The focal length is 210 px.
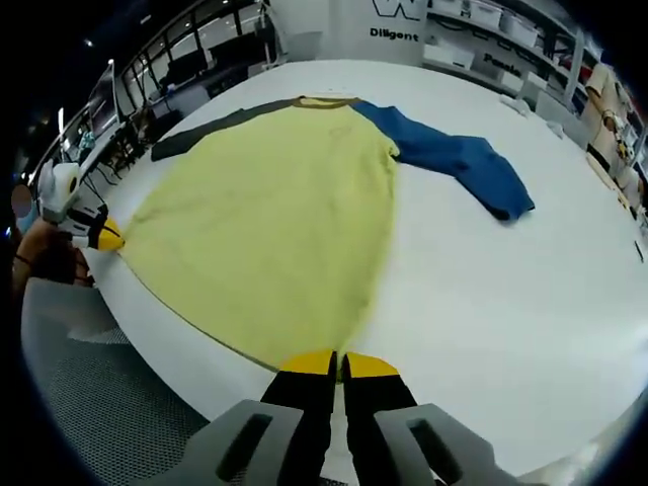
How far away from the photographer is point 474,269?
16.0cm

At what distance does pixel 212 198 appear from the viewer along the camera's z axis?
0.222 metres

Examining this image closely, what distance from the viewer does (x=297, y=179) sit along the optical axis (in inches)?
8.76

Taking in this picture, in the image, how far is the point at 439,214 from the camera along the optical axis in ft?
0.628

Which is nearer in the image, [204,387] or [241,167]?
[204,387]

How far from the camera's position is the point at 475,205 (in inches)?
7.76

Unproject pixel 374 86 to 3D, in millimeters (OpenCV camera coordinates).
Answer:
(96, -422, 413)

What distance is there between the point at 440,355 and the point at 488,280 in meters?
0.081

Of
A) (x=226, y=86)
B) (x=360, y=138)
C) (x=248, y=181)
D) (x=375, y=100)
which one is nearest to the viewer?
(x=248, y=181)

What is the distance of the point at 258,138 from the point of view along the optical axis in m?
0.285

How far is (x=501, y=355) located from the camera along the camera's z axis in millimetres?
119

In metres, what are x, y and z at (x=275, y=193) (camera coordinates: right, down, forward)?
(-0.063, -0.063, 0.214)

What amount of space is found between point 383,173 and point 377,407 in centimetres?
21.3

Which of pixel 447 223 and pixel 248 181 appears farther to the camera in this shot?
pixel 248 181

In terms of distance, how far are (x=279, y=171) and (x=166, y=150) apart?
360 millimetres

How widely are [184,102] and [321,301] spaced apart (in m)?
2.520

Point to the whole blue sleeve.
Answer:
(456, 162)

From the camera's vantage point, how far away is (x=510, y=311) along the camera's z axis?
0.447 ft
